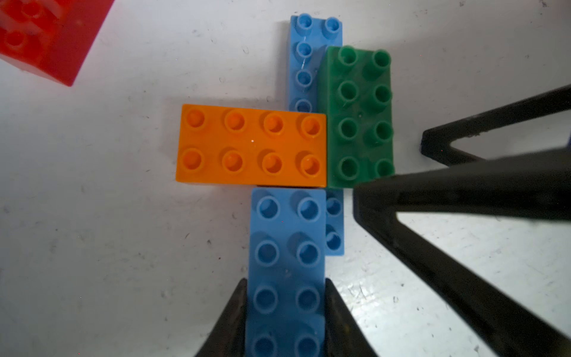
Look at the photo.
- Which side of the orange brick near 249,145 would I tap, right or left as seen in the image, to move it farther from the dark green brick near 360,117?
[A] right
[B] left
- [A]
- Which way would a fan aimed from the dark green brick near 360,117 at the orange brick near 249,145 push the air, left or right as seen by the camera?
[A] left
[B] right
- [A]
